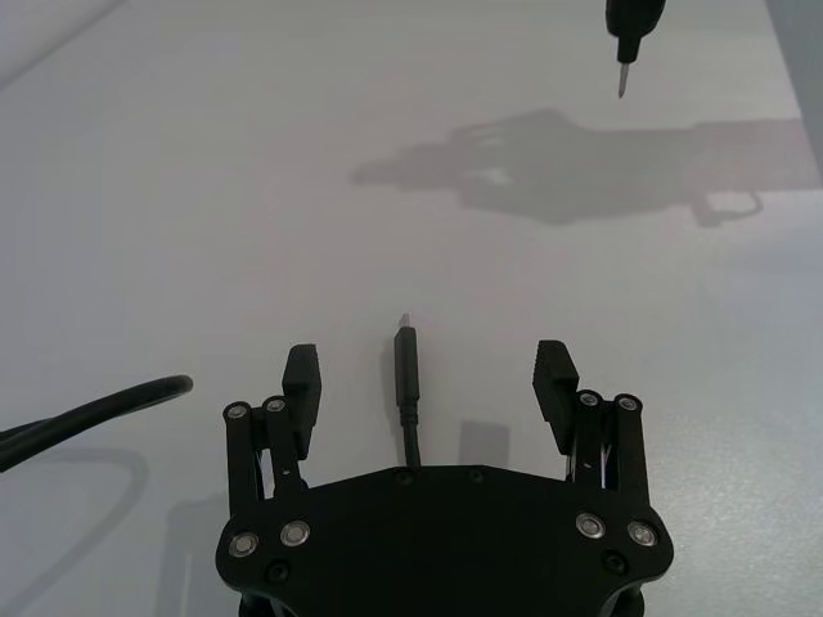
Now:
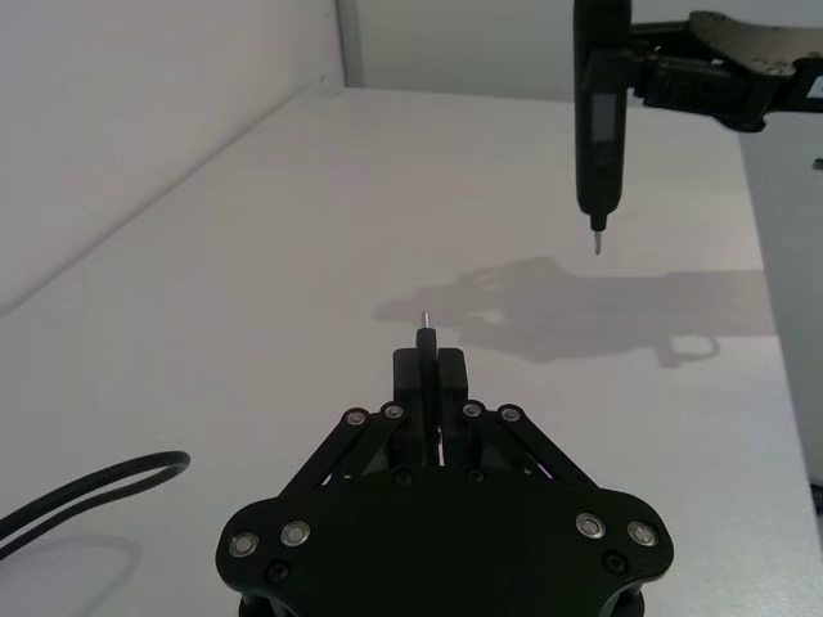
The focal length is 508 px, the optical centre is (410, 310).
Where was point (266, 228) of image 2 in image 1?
[206, 81]
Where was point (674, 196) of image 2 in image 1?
[694, 42]
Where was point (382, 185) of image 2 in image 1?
[347, 32]
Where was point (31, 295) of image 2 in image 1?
out of view
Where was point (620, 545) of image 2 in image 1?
on the gripper
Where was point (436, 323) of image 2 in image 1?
[428, 184]
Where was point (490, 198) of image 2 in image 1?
[480, 46]
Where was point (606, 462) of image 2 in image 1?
[646, 333]
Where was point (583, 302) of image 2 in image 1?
[600, 158]
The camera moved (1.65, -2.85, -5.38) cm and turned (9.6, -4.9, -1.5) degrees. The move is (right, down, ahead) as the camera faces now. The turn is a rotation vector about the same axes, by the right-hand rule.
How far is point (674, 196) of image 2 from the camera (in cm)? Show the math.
Same point in image 1: (694, 42)
Lens distortion: small
Corrected for the turn = (694, 42) rotated by (-9.6, 4.9, 1.5) degrees = (737, 140)
Shift in x = 737 - 674 = 63 px
Pixels from centre = 737 - 410 = 327 px
Depth = (focal length * move right - pixels from centre * move ahead) / shift = (508 * 1.65 - 327 * (-5.38)) / 63 = (838.2 - (-1759.26)) / 63 = 2597.46 / 63 = 41.2 cm
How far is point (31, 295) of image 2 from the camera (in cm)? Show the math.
Same point in image 1: out of view, so can't triangulate
Depth: about 37.8 cm
